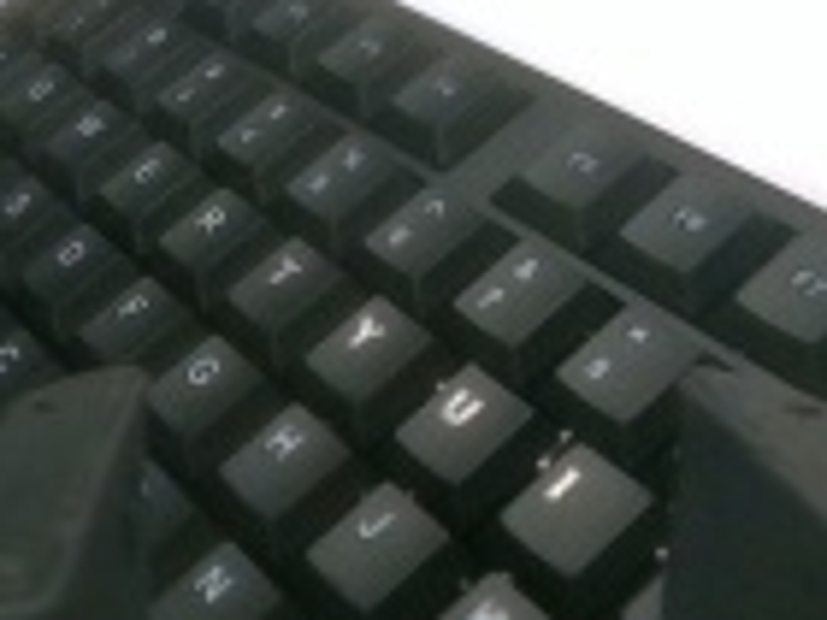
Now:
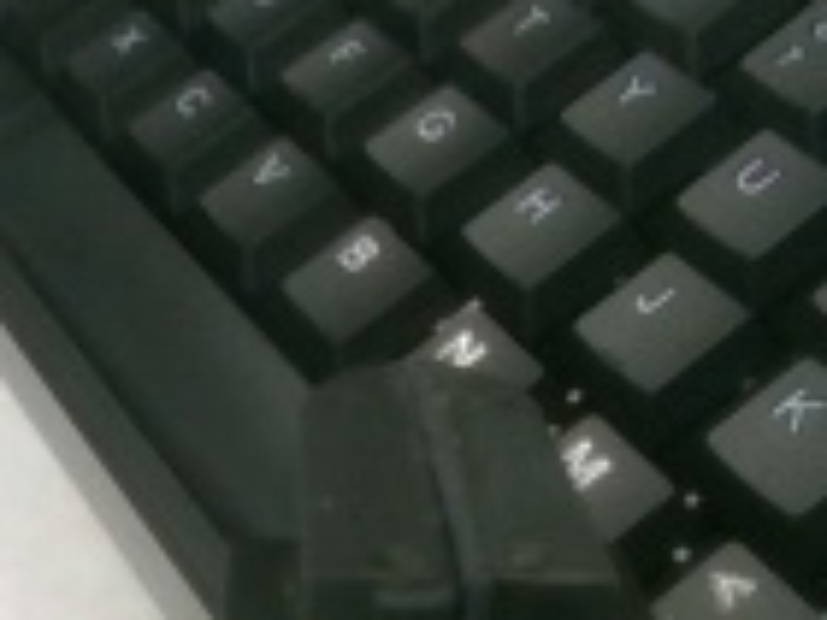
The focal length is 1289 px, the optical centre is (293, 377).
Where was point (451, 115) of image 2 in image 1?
[216, 362]
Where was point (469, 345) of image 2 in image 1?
[221, 575]
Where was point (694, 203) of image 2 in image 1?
[408, 435]
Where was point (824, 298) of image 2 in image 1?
[510, 517]
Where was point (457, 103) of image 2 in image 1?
[221, 351]
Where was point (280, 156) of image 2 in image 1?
hidden
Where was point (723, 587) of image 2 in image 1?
out of view
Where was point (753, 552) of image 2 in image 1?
out of view
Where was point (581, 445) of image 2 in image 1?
out of view
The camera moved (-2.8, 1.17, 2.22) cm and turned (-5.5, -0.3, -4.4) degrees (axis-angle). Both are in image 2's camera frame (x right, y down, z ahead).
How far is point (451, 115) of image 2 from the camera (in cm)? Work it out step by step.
In image 1: (216, 362)
Lens distortion: small
Corrected for the turn = (216, 362) rotated by (5.5, 0.3, 4.4) degrees = (228, 232)
Parallax in x = 228 − 451 = -223 px
Pixels from centre = 228 − 293 = -65 px
Depth = (focal length × move right − pixels from centre × move ahead) / parallax = (1289 × (-2.8) − (-65) × 2.22) / (-223) = (-3609.2 − (-144.3)) / (-223) = -3464.9 / (-223) = 15.5 cm
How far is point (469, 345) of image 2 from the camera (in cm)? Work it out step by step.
In image 1: (221, 575)
Lens distortion: small
Corrected for the turn = (221, 575) rotated by (5.5, 0.3, 4.4) degrees = (218, 444)
Parallax in x = 218 − 469 = -251 px
Pixels from centre = 218 − 293 = -75 px
Depth = (focal length × move right − pixels from centre × move ahead) / parallax = (1289 × (-2.8) − (-75) × 2.22) / (-251) = (-3609.2 − (-166.5)) / (-251) = -3442.7 / (-251) = 13.7 cm
